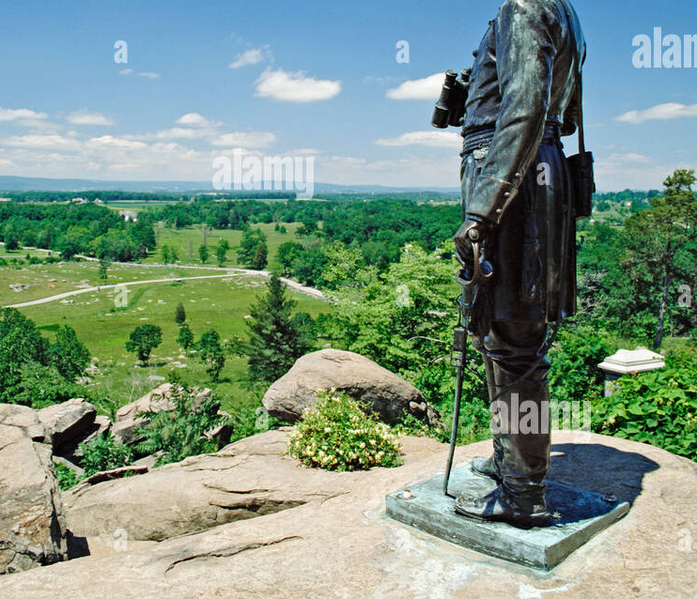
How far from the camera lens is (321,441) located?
8.10m

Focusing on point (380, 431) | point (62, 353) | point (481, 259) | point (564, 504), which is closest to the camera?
point (481, 259)

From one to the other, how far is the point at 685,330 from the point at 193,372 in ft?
163

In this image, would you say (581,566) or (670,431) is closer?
(581,566)

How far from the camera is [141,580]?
15.6 ft

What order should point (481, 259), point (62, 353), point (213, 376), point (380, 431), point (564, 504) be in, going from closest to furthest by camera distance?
point (481, 259) < point (564, 504) < point (380, 431) < point (62, 353) < point (213, 376)

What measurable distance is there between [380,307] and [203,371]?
5317 cm

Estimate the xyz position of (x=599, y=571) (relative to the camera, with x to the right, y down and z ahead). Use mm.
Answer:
(1643, 1788, 4730)

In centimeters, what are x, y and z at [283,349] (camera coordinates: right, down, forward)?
(-550, 392, 5092)

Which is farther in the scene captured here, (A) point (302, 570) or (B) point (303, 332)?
(B) point (303, 332)

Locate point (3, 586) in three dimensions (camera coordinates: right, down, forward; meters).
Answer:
(-2.69, 2.22, 4.81)

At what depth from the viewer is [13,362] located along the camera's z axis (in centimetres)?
4069

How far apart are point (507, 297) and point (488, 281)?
17 cm

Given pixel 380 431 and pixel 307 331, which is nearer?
pixel 380 431

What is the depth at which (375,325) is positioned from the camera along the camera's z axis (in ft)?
85.0

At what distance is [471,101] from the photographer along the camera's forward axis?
4931 mm

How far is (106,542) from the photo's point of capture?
730 cm

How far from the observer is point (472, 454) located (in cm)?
746

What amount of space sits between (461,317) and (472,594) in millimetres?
1878

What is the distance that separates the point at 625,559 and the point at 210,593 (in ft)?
9.46

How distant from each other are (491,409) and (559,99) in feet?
7.80

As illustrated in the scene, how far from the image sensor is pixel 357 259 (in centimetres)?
3080

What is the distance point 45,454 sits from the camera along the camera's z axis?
7018 millimetres
